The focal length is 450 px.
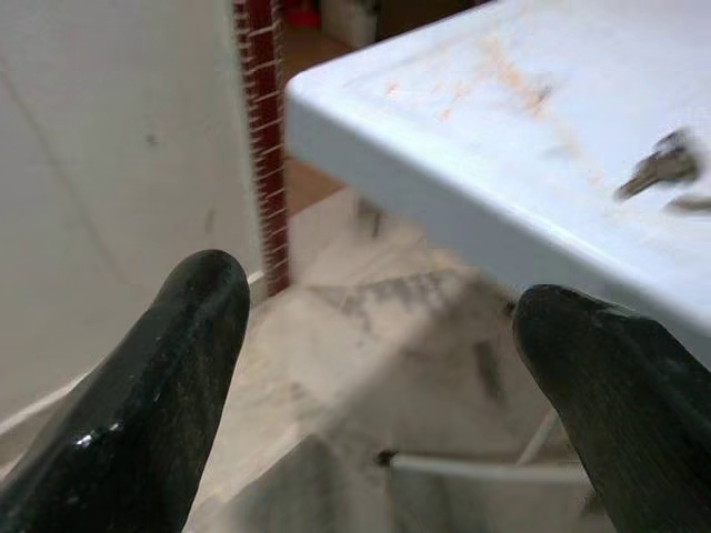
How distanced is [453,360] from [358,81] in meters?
0.756

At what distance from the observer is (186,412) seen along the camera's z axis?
67 mm

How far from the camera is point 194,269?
8.9 centimetres

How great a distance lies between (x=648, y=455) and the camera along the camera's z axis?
0.212 feet

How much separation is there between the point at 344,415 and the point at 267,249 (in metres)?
0.363

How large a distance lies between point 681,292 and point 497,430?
754 mm

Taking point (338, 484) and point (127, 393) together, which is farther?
point (338, 484)

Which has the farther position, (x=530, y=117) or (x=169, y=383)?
(x=530, y=117)

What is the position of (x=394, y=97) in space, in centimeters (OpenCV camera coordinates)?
(2.2, -9.8, 26.3)

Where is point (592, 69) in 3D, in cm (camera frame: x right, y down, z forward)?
(16.9, -14.0, 31.9)

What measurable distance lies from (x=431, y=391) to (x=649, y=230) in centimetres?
74.0

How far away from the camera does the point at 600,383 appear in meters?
0.075

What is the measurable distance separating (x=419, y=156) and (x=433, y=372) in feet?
2.475

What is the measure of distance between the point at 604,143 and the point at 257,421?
0.767 m

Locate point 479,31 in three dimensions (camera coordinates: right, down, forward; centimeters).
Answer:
(9.7, -18.4, 35.2)

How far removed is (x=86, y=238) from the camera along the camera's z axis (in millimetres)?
652

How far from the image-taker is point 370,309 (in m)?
1.012

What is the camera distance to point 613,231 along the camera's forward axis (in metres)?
0.195

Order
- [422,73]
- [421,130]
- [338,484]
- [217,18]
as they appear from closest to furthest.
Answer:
[421,130] < [422,73] < [217,18] < [338,484]

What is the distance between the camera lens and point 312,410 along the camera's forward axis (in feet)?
2.811

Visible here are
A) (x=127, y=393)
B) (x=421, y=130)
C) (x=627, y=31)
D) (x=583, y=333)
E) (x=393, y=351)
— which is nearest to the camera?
(x=127, y=393)

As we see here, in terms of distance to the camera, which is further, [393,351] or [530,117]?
[393,351]

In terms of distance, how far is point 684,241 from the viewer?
195 mm
